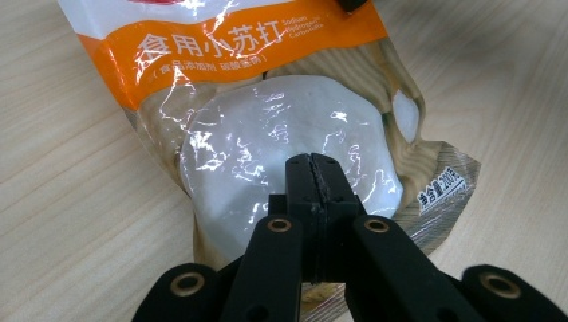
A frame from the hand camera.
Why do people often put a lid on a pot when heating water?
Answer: A lid keeps heat and steam in, so the water heats up faster.
Let me know the depth of pixel (50,79). Answer in millimeters. Tell me briefly.
Answer: 152 mm or so.
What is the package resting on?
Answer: The package is lying on a light surface with a wood-grain look.
Work out how far pixel (501,63) is from the camera's viewpoint. Answer in millimeters. Tell me briefly.
Answer: About 200 mm.
At what distance from the camera does the baking-soda pouch seen at (281,134) appear (millimeters)? Tell me briefly.
Answer: About 102 mm.
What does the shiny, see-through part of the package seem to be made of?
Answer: Clear plastic film
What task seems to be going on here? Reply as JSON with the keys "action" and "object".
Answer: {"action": "reaching toward or grasping", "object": "plastic package"}
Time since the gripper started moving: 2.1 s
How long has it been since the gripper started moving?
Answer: 2.1 seconds
